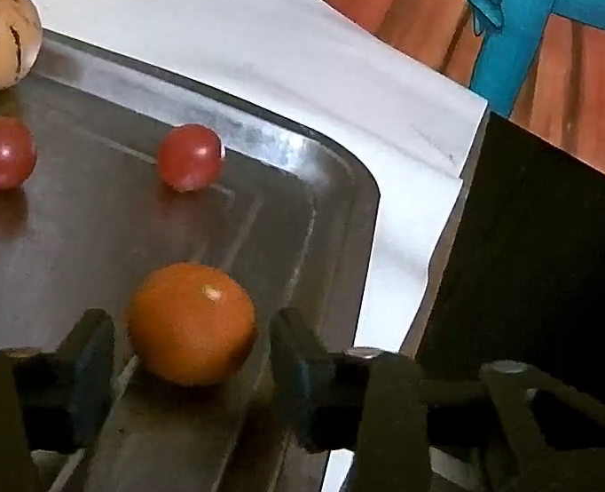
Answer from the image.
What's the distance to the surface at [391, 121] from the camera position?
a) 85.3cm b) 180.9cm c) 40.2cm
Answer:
c)
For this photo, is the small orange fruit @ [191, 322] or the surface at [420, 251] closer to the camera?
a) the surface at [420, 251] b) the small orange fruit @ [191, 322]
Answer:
b)
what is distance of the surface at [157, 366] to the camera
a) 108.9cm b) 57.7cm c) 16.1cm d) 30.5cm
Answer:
c)
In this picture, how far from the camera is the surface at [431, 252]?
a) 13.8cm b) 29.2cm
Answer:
b)
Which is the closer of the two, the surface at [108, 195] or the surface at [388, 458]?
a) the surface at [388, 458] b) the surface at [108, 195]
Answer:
a)
